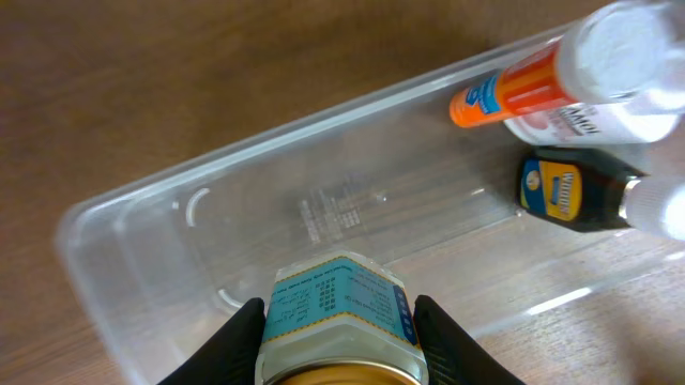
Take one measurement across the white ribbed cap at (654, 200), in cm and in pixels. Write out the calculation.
Physical size ≈ 2.8 cm
Edge pixels: (654, 176), (654, 233)
Size in the image = 233 − 176 = 57 px
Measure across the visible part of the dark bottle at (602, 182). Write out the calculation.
Physical size ≈ 4.6 cm
Edge pixels: (599, 230), (605, 153)
Size in the image = √((605 − 599)² + (230 − 153)²) = 77 px
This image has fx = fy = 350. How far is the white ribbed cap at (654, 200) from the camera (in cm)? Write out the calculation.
Depth = focal length × physical size ÷ size in the image = 350 × 2.8 ÷ 57 = 17.2 cm
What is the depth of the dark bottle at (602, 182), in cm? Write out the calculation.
Depth = focal length × physical size ÷ size in the image = 350 × 4.6 ÷ 77 = 20.9 cm
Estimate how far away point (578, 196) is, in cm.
20.7
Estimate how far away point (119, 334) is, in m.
0.275
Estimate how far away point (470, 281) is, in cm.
28.6
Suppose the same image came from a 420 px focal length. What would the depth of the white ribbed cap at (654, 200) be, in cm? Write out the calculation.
Depth = focal length × physical size ÷ size in the image = 420 × 2.8 ÷ 57 = 20.6 cm
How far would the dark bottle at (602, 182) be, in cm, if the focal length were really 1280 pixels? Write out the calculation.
Depth = focal length × physical size ÷ size in the image = 1280 × 4.6 ÷ 77 = 76.5 cm
